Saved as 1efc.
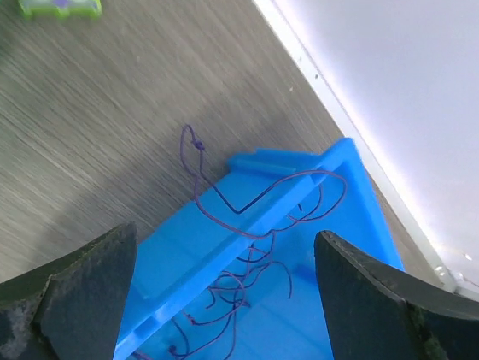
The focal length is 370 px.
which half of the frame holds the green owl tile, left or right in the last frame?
left
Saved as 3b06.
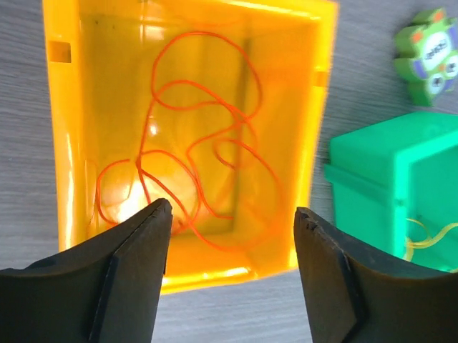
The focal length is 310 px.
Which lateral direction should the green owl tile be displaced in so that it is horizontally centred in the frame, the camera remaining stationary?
left
